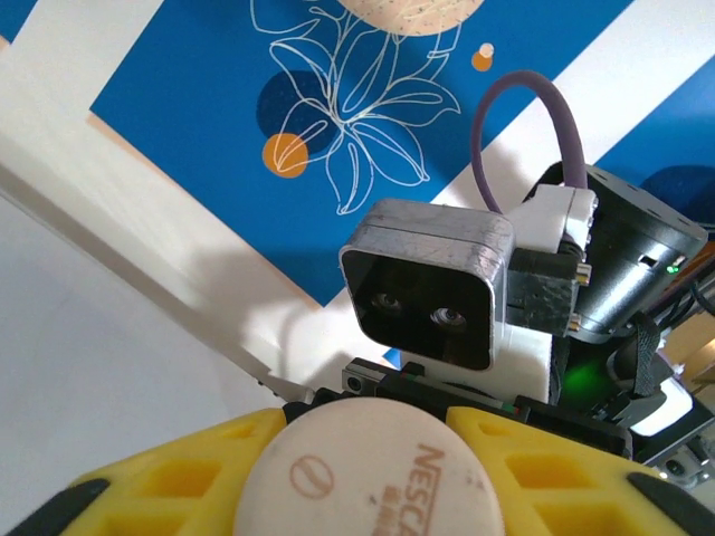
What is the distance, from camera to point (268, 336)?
690mm

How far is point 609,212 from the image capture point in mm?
171

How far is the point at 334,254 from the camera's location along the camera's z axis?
64.1 cm

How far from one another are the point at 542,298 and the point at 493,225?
0.02 meters

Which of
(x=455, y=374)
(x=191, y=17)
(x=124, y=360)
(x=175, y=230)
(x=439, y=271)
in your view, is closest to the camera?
(x=439, y=271)

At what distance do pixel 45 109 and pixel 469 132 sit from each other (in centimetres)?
56.0

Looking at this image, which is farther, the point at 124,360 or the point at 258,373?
the point at 258,373

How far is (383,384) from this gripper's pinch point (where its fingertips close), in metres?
0.06

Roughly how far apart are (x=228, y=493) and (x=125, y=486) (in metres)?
0.01

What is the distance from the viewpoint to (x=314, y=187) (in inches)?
23.88

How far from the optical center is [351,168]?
1.962 feet

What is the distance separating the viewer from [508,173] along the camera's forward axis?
0.61m

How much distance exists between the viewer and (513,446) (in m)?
0.07

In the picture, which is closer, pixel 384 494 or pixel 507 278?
pixel 384 494

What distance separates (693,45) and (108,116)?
29.82 inches

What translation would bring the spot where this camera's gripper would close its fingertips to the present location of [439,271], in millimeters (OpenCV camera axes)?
(18, -34, 11)

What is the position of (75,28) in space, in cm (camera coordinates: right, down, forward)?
(-34.9, -29.5, 53.7)

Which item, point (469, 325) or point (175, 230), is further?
point (175, 230)

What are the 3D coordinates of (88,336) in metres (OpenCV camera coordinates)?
(-0.294, 0.076, 0.475)

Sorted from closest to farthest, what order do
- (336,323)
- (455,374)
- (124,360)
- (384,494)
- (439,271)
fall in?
(384,494) → (439,271) → (455,374) → (124,360) → (336,323)

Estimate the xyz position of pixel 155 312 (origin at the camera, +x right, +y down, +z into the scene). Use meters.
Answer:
(-0.269, 0.060, 0.582)

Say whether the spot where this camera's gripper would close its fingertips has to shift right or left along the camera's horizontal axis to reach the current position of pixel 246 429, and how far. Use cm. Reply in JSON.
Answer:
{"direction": "left", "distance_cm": 2.2}

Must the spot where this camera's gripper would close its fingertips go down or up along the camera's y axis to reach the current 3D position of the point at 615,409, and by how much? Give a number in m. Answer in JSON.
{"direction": "down", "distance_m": 0.039}

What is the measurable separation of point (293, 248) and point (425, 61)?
1.002 feet

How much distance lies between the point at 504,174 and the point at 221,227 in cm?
40.6

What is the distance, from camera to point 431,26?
54.0 cm

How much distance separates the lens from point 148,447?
432 millimetres
